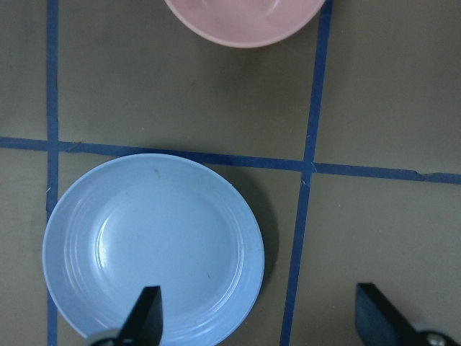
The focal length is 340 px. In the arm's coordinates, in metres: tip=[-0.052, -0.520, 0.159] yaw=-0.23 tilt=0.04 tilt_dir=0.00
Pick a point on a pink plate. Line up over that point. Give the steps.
Pink plate: pixel (233, 23)
Going straight down, the gripper lands at: (239, 218)
Offset right in the picture ~ -0.004 m
Offset up in the picture ~ 0.169 m
Picture right, in the arm's axes = (cos(yaw), sin(yaw)) = (cos(-0.23), sin(-0.23)) = (0.974, -0.228)
Picture up, in the arm's axes = (-sin(yaw), cos(yaw)) = (0.228, 0.974)
Move = offset right * picture right + offset up * picture up = -0.004 * (0.974, -0.228) + 0.169 * (0.228, 0.974) = (0.035, 0.166) m
New position = tip + move = (-0.052, -0.520) + (0.035, 0.166) = (-0.017, -0.354) m
Distance to move = sqrt(0.035**2 + 0.166**2) = 0.170 m
Lined up before moving (within 0.02 m)? 0.170 >= 0.02, so no
